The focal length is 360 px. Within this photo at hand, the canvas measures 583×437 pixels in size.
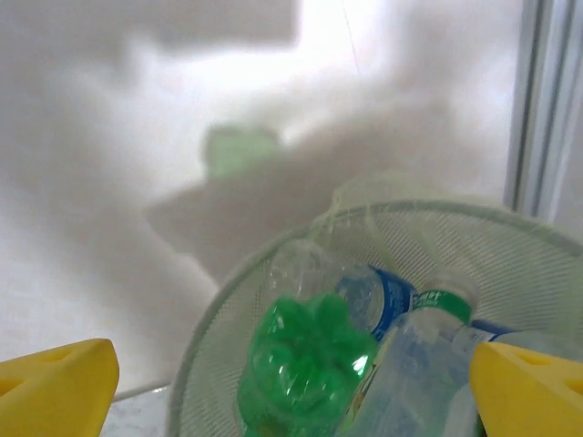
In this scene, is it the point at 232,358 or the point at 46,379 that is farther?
the point at 232,358

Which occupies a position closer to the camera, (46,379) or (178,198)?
(46,379)

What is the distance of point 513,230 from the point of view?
238mm

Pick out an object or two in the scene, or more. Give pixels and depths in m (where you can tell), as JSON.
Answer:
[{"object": "bin", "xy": [510, 246], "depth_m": 0.245}, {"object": "green bottle", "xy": [305, 360]}]

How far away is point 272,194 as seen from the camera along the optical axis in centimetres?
37.5

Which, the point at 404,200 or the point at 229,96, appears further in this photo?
the point at 229,96

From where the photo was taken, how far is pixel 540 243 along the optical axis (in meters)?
0.226

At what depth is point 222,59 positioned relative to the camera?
0.287 meters

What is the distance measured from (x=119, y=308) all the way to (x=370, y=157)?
34.9 centimetres

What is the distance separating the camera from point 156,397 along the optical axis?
0.538 meters

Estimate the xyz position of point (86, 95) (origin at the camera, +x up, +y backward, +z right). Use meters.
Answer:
(0.101, -0.284, -0.164)

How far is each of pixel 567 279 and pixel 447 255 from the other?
0.083 m

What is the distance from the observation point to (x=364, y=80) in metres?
0.318

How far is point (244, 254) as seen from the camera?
0.420m

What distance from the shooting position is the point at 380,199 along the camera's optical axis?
0.284 m

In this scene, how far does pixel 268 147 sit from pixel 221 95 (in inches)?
2.55

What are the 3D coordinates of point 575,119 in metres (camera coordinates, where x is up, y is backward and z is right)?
(0.097, -0.338, 0.270)

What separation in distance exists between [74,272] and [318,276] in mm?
280
